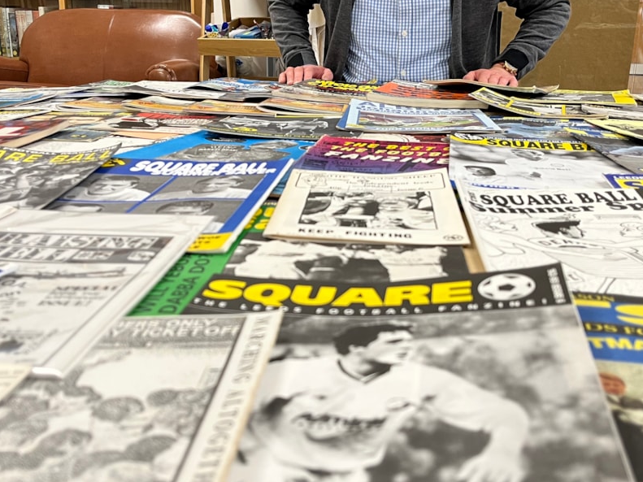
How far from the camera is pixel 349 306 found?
399mm

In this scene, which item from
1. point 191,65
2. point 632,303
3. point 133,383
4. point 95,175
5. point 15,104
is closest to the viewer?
point 133,383

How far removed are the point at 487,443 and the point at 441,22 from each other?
162 centimetres

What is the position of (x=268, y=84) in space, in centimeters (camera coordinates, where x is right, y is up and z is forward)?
(-11, 33, 139)

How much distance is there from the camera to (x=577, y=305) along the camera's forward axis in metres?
0.41

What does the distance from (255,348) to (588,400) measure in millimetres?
158

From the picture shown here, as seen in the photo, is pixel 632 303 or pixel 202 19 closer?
pixel 632 303

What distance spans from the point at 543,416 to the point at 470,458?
43 mm

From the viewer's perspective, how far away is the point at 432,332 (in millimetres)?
362

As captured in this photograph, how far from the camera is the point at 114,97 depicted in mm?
1195

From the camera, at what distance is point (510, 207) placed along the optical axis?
1.93 ft

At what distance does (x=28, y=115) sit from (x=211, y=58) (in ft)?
6.70

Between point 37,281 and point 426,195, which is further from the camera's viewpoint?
point 426,195

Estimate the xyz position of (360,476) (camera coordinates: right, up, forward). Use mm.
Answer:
(15, -91, 259)

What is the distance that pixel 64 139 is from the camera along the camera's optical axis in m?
0.85

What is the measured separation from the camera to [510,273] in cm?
41

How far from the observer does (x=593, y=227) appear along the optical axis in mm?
547

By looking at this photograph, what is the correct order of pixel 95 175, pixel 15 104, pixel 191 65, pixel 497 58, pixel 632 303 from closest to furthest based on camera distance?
pixel 632 303 → pixel 95 175 → pixel 15 104 → pixel 497 58 → pixel 191 65

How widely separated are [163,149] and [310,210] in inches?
12.2

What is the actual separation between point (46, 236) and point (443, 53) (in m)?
1.45

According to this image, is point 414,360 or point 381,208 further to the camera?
point 381,208

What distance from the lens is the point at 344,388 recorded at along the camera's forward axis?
32 cm

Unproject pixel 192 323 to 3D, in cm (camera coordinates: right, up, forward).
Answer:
(-7, -5, 37)
